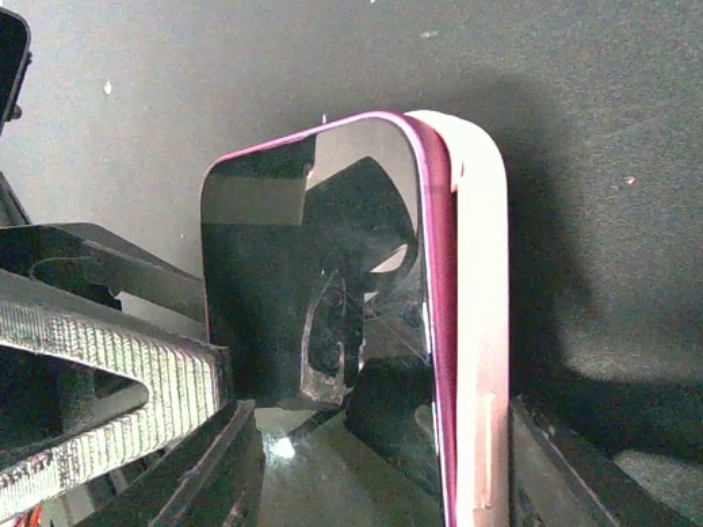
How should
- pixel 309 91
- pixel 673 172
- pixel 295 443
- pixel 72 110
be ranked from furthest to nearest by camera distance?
pixel 72 110 > pixel 309 91 > pixel 295 443 > pixel 673 172

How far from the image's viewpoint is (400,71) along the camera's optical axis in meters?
0.117

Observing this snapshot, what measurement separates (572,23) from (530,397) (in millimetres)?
65

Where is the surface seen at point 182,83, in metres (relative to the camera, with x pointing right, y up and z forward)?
(-0.062, 0.066, 0.193)

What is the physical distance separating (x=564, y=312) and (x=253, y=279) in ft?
0.216

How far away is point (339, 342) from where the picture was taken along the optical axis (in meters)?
0.101

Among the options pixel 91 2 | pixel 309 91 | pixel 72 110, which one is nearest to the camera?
pixel 309 91

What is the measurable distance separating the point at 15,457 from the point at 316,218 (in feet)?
0.258

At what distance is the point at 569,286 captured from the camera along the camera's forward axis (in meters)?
0.090

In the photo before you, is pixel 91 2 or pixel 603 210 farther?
pixel 91 2

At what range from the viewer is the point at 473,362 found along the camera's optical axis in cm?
8.5

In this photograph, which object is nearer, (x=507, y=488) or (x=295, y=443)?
(x=507, y=488)

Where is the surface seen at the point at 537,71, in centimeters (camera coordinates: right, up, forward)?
(3.4, 3.5, 9.3)

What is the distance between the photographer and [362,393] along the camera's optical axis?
0.098 m

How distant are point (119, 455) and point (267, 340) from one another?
0.122 feet

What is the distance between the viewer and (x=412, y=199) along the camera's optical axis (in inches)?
3.39

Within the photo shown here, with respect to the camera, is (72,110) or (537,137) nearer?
(537,137)

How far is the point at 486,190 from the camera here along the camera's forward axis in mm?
87

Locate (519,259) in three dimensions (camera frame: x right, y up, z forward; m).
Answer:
(0.031, 0.001, 0.097)

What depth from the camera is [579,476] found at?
65 millimetres

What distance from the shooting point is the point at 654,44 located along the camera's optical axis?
79mm

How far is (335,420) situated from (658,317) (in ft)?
0.197

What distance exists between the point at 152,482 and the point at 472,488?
1.88 inches
